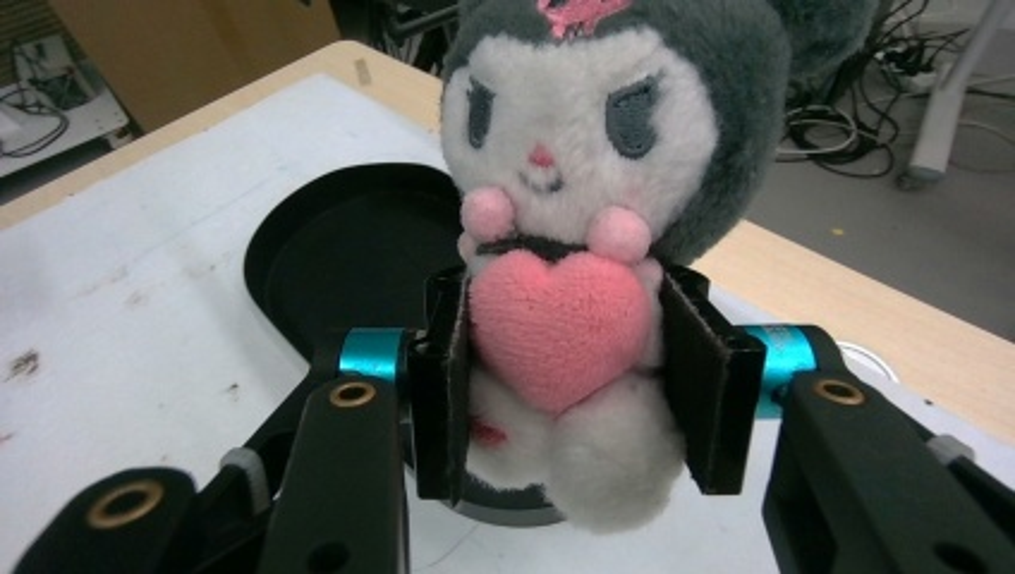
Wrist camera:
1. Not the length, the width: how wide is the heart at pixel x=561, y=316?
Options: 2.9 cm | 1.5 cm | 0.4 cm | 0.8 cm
2.9 cm
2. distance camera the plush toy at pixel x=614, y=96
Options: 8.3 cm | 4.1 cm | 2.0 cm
8.3 cm
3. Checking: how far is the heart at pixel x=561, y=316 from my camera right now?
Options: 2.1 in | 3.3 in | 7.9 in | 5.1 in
3.3 in
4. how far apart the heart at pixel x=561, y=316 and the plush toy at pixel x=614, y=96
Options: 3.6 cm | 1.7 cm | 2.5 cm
3.6 cm
